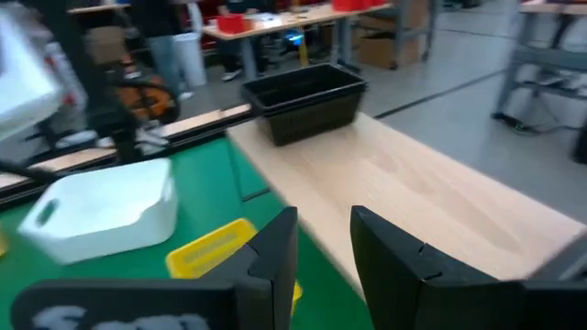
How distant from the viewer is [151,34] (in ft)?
9.675

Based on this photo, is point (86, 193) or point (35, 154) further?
point (35, 154)

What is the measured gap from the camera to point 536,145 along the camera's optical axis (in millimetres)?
2047

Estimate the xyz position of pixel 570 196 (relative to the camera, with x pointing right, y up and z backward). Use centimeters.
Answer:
(153.2, -16.9, -162.5)

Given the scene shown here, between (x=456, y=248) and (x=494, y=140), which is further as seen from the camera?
(x=494, y=140)

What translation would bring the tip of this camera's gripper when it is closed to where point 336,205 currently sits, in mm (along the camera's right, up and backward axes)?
(31, -21, -187)

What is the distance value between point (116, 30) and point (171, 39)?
519 mm

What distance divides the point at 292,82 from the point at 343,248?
11.29 inches

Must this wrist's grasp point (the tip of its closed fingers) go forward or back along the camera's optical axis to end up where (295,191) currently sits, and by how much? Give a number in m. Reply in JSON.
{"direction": "forward", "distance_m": 0.212}

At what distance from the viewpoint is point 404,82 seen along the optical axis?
10.285 ft

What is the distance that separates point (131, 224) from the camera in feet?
1.421

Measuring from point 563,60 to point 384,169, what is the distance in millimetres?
2349

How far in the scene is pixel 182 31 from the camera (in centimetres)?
316.3

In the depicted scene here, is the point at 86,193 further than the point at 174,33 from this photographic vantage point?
No

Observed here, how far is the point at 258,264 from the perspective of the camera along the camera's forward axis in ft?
0.207

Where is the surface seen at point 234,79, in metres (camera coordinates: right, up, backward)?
(-0.703, 1.014, -3.447)

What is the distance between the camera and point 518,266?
21.4cm

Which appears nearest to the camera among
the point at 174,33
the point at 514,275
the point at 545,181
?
the point at 514,275

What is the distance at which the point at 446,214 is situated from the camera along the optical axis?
27.0 centimetres

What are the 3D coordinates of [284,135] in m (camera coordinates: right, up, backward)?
(-0.013, 0.040, -0.383)

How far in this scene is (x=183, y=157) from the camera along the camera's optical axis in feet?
2.221

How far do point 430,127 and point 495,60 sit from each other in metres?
1.890

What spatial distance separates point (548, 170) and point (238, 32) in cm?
231.2

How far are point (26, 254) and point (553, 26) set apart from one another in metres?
2.809

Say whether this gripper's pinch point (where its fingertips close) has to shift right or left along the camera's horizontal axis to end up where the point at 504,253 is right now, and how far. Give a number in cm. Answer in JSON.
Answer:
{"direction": "right", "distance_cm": 15.1}

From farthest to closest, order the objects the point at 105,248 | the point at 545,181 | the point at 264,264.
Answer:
the point at 545,181, the point at 105,248, the point at 264,264

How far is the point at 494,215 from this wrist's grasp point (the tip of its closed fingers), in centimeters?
22.5
